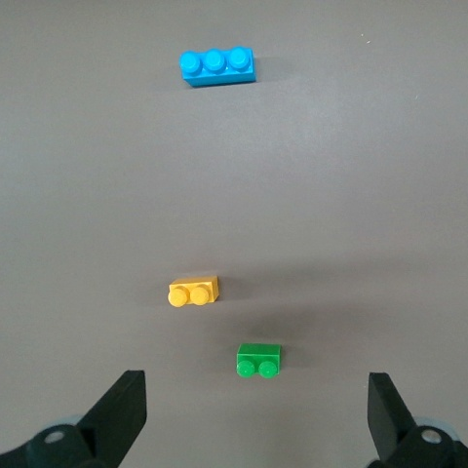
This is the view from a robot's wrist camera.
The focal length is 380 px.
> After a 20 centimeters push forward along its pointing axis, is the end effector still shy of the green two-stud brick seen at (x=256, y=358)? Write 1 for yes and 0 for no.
1
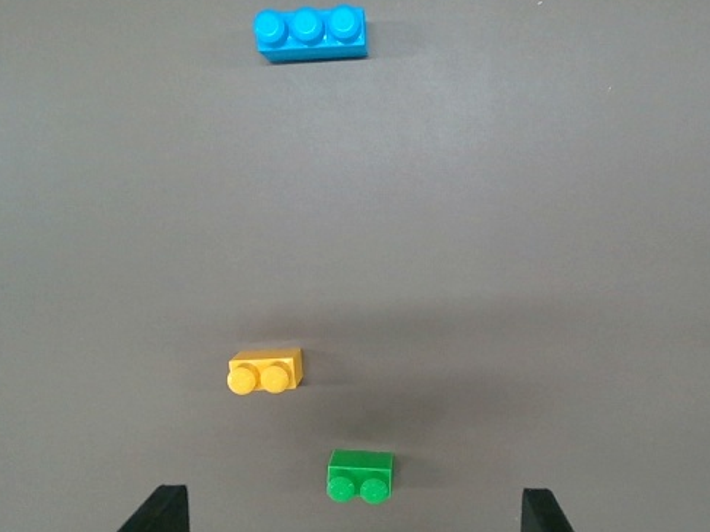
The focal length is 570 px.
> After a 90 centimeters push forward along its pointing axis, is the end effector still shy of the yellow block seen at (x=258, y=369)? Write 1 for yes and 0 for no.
0
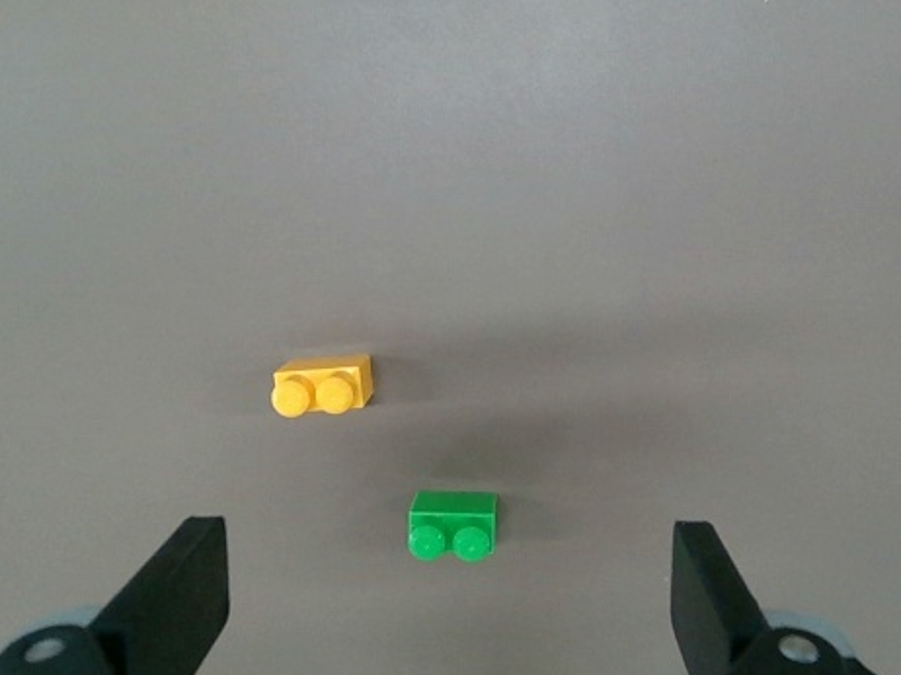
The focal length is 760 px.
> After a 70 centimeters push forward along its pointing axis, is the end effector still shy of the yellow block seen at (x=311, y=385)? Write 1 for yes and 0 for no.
0
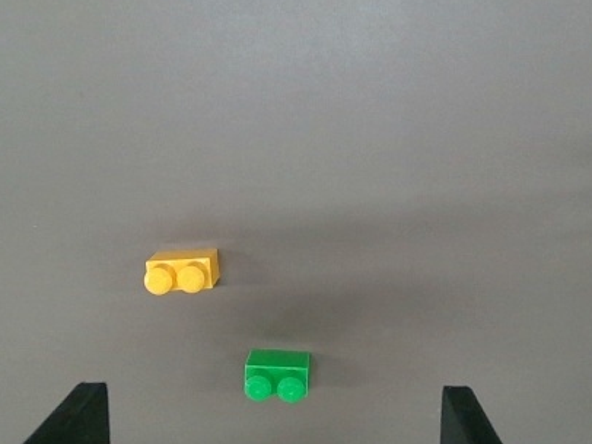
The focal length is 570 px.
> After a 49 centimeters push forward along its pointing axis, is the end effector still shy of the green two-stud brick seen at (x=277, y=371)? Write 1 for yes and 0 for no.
0
